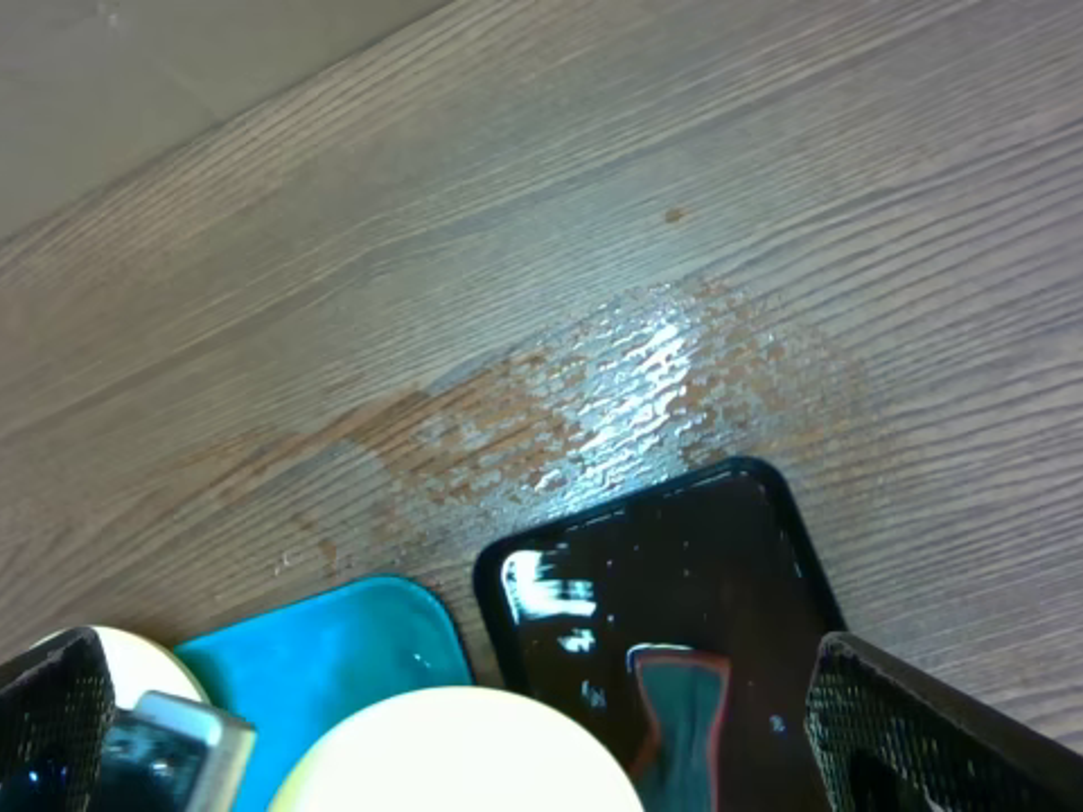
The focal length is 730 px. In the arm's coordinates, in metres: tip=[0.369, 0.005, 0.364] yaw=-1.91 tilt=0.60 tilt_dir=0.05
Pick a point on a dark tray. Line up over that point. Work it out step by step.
Dark tray: at (756, 567)
Going straight down, the gripper lands at: (610, 527)
Offset right in the image ≈ 0.084 m
Offset up in the image ≈ -0.020 m
Image right, in the arm's axes = (cos(yaw), sin(yaw)) = (cos(-1.91), sin(-1.91)) = (-0.333, -0.943)
Image up, in the arm's axes = (-sin(yaw), cos(yaw)) = (0.943, -0.333)
Move = offset right × image right + offset up × image up = 0.084 × (-0.333, -0.943) + (-0.020) × (0.943, -0.333) = (-0.047, -0.073) m
New position = tip + move = (0.369, 0.005) + (-0.047, -0.073) = (0.322, -0.068) m
Length of the move = √((-0.047)² + (-0.073)²) = 0.087 m
Lined up before moving (within 0.02 m)? 0.087 ≥ 0.02, so no
